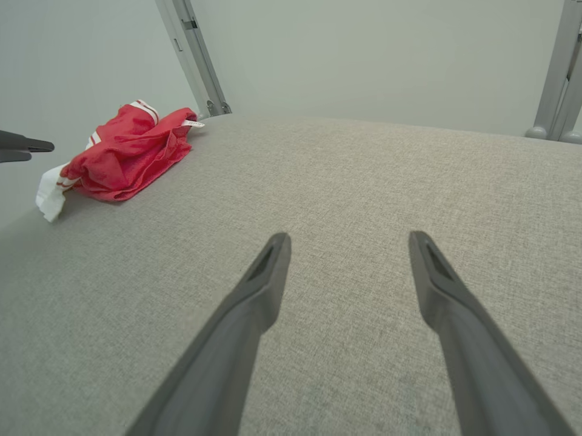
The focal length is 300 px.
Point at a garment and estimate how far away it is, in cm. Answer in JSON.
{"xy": [137, 144], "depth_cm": 37.0}
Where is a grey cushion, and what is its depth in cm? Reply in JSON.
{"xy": [576, 229], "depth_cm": 21.2}
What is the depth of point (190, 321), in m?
0.206
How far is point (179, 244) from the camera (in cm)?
26.5
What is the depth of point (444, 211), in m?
0.246
